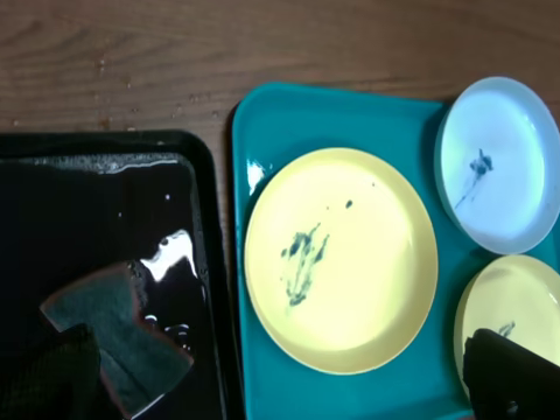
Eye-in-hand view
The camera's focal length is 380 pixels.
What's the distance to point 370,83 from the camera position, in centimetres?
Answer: 37.7
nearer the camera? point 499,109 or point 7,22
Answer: point 7,22
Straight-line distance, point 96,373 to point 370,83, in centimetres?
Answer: 35.5
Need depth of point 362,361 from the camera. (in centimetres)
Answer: 31.8
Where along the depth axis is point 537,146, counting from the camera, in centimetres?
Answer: 43.2
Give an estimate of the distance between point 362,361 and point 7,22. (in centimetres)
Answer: 37.0
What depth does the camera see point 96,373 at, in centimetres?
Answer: 9.5
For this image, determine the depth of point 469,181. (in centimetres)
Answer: 39.5
